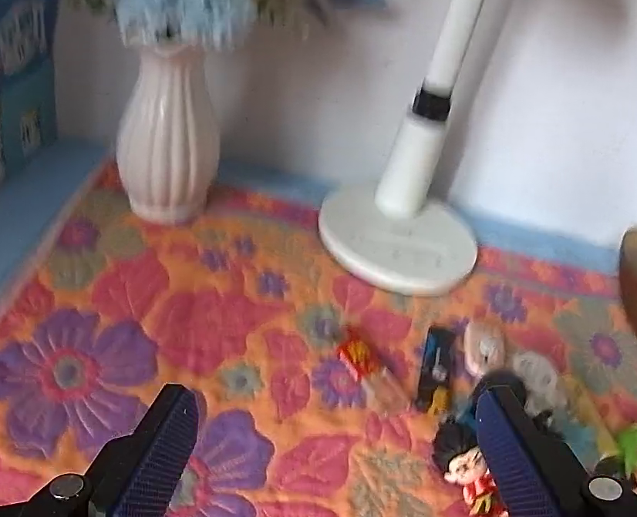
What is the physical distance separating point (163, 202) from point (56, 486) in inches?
13.74

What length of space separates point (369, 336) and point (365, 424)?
3.13 inches

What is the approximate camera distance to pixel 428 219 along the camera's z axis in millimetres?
472

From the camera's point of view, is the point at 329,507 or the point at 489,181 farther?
the point at 489,181

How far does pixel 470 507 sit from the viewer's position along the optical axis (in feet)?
0.805

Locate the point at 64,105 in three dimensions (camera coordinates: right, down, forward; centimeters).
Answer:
(-31.0, -18.6, 49.9)

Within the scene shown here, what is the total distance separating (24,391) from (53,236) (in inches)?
6.20

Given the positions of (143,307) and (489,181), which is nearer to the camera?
(143,307)

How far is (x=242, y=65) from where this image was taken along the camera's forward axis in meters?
0.472

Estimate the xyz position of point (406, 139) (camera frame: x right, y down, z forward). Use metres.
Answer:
(0.081, -0.111, 0.426)

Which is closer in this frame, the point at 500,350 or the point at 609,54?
the point at 500,350

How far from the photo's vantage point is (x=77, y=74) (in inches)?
18.67

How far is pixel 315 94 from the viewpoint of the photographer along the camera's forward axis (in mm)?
490

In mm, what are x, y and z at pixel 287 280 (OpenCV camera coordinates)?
(-25, 17, 381)

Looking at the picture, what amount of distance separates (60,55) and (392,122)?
1.293ft

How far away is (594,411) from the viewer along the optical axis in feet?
1.036

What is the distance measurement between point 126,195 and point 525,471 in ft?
1.392

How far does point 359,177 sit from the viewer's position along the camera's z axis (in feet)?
1.797

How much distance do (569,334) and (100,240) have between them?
0.430 m

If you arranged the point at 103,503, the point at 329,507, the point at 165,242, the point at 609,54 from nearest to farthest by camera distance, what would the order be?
the point at 103,503
the point at 329,507
the point at 165,242
the point at 609,54

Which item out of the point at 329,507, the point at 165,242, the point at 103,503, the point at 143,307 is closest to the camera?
the point at 103,503

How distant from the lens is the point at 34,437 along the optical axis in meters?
0.222

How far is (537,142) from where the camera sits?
50.7 cm
